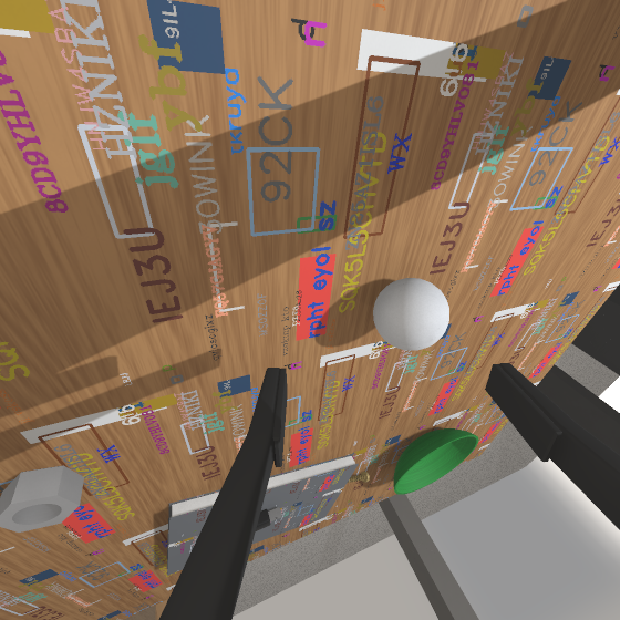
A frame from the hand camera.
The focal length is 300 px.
Query: Give me the direct distance from the plug located at x=268, y=517 to the bowl located at x=434, y=461.
Result: about 0.244m
Query: Give me the direct distance from the nut located at x=37, y=492 to the book located at x=283, y=492.
Result: about 0.190m
Query: Give me the direct distance from the bolt located at x=361, y=476 to the ball located at x=411, y=313.
Result: about 0.280m
